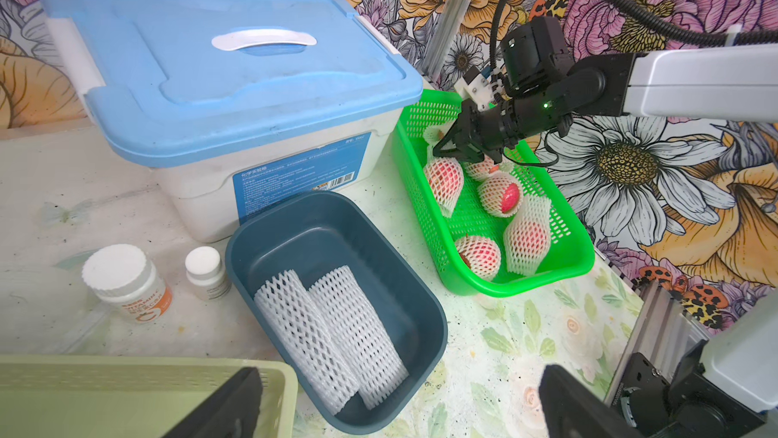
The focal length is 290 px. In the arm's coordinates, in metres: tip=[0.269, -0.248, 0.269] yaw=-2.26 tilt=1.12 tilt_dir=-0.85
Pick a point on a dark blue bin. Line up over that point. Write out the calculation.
Dark blue bin: at (314, 234)
Where the gripper would land: (330, 421)
Offset right in the picture ~ -0.044 m
Offset up in the picture ~ 0.210 m
Picture right, in the arm's axes = (cos(yaw), sin(yaw)) = (cos(-2.26), sin(-2.26)) = (-0.636, -0.772)
Picture up, in the arm's axes = (-sin(yaw), cos(yaw)) = (0.772, -0.636)
Move = offset right * picture right + offset up * picture up = -0.044 * (-0.636, -0.772) + 0.210 * (0.772, -0.636) = (0.190, -0.100) m
Target = tip + move = (0.269, -0.248) + (0.190, -0.100) = (0.459, -0.348) m
Length of the move = sqrt(0.190**2 + (-0.100)**2) = 0.215 m
Lined up before the move (within 0.02 m)? 0.215 >= 0.02, so no
